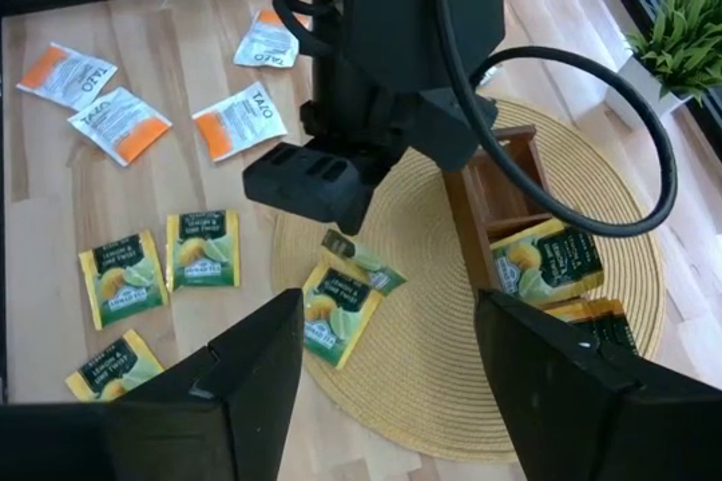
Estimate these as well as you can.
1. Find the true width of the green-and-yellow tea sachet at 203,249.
65 mm
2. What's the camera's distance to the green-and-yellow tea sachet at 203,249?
403 mm
